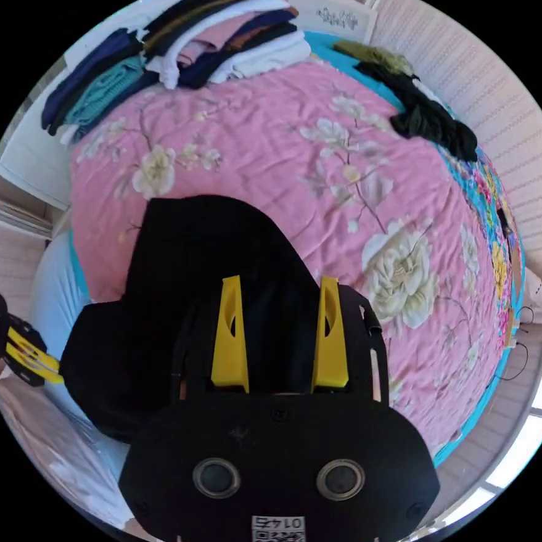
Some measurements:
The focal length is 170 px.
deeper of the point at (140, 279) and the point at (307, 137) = point at (307, 137)
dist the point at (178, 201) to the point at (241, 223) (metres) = 0.090
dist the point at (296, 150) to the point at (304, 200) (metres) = 0.088
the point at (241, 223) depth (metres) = 0.199
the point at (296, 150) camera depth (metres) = 0.224
